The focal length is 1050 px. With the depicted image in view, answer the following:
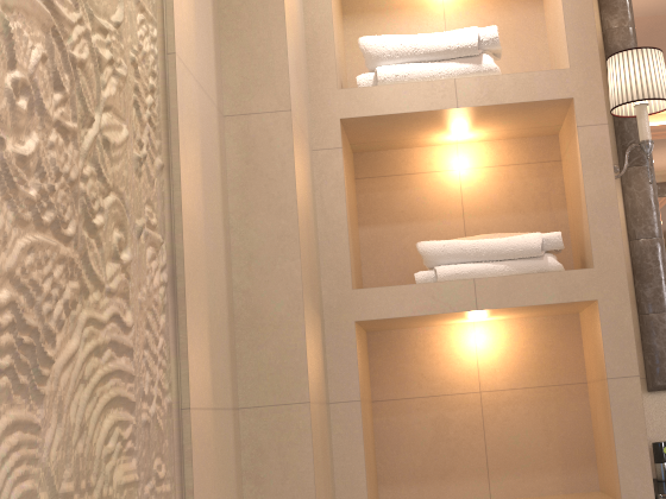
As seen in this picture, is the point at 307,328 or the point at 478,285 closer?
the point at 307,328

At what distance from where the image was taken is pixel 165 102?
192 centimetres

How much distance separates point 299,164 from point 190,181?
18.2 inches

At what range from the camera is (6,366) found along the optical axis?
3.82 feet

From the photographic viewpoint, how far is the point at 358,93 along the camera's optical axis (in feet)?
8.92

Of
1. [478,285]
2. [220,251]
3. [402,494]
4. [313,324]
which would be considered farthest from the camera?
[402,494]

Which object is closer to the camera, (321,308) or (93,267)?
(93,267)

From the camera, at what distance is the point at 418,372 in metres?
2.97

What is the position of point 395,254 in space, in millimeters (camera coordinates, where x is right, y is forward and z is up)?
(180, 3024, -15)

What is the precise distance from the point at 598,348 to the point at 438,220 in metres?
0.63

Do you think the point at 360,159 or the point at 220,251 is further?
the point at 360,159

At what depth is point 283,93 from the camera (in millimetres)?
2353

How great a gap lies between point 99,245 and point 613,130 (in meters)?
2.03

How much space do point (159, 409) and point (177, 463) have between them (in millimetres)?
118

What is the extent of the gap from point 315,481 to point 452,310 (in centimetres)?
60

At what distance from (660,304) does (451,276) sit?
0.74 m

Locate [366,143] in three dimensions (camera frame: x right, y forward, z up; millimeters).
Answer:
(96, 2977, 301)

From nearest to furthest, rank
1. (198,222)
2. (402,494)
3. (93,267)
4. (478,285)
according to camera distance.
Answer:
(93,267) → (198,222) → (478,285) → (402,494)

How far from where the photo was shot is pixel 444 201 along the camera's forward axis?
3033 millimetres

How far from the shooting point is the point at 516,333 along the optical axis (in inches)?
116

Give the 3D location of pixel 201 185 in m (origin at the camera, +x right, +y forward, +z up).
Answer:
(-0.25, 2.07, 0.12)

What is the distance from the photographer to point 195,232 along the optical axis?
199 cm

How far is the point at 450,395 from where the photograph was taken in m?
2.95
